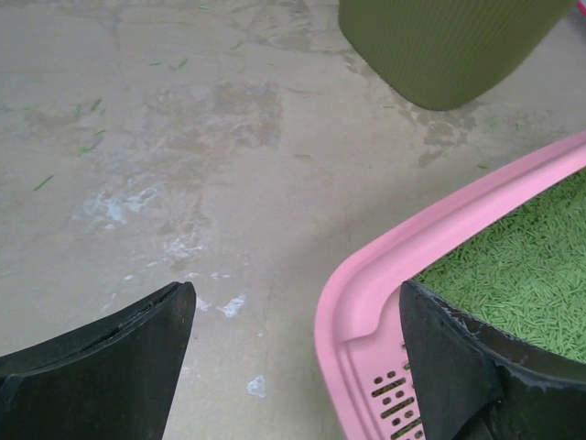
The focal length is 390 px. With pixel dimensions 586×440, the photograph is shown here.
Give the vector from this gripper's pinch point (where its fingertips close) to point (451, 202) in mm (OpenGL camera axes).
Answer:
(119, 40, -143)

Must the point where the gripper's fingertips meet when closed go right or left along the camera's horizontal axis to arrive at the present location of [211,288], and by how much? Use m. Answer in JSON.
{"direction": "left", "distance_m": 0.073}

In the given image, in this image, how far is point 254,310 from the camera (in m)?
0.347

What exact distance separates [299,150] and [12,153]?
27.7 cm

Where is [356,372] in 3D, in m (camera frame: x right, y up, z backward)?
(0.040, -0.095, -0.242)

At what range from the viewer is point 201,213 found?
1.235 feet

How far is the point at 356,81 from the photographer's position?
43.8 cm

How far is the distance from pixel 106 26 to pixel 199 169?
21.2 cm

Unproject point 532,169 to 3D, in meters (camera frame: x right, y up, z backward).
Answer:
(0.166, 0.035, -0.262)

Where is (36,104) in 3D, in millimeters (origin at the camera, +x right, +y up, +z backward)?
(-260, 118, -412)

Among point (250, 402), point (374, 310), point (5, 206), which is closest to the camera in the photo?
point (374, 310)

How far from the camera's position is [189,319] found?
14.5 centimetres

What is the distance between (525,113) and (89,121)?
18.53 inches

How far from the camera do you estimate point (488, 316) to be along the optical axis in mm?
337

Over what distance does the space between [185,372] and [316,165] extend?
0.224 m

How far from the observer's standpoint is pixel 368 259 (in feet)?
0.901

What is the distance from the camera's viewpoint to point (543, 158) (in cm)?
29.2

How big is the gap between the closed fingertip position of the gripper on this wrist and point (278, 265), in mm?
214

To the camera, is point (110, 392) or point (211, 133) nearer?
point (110, 392)

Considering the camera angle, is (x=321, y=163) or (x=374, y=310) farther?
(x=321, y=163)

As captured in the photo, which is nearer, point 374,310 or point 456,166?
point 374,310

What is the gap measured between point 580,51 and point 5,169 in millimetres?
656

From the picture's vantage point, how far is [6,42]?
1.437 ft

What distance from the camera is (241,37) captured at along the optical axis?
45.4 cm

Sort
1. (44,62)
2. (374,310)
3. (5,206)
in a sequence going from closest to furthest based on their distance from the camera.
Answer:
(374,310) → (5,206) → (44,62)

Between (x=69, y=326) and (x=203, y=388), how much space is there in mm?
125

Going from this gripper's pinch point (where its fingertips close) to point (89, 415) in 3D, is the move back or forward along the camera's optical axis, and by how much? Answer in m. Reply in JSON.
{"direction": "back", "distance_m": 0.068}
